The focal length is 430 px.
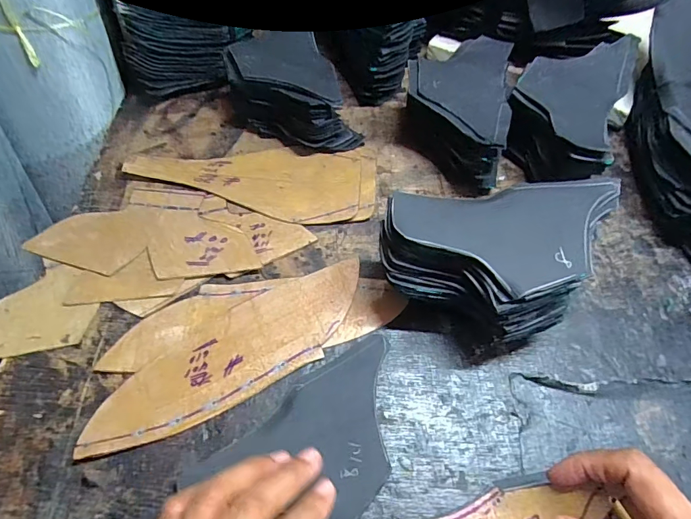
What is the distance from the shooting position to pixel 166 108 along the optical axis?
43.4 cm

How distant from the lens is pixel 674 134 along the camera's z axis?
0.350m

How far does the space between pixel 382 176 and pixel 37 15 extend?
1.019 ft

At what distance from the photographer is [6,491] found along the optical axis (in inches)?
9.53

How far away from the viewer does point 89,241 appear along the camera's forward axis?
335 mm

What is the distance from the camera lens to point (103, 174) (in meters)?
0.379

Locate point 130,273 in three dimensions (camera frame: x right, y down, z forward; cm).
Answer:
(-16.1, 1.0, 32.0)

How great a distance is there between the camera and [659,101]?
0.379 metres

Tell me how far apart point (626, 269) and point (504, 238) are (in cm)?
15.8

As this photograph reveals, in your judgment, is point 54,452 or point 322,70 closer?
point 54,452

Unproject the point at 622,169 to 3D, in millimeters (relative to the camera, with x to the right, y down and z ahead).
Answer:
(269, -87, 414)

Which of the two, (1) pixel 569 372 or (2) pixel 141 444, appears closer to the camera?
(2) pixel 141 444

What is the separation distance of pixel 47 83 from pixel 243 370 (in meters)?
0.313

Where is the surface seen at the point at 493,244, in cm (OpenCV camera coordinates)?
(9.1, -0.9, 26.2)

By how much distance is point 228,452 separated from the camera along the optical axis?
0.259 metres

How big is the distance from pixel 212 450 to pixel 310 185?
22.3 centimetres

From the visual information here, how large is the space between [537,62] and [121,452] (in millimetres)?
444

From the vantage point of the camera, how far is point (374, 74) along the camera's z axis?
0.414m

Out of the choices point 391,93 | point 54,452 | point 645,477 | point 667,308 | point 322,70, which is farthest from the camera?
point 391,93

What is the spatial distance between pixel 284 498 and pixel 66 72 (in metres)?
0.393

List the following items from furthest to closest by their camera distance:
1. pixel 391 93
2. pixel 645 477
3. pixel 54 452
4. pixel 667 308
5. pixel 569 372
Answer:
pixel 391 93 > pixel 667 308 > pixel 569 372 > pixel 54 452 > pixel 645 477

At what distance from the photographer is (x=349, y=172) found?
38.6 cm

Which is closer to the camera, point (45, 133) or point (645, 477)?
point (645, 477)
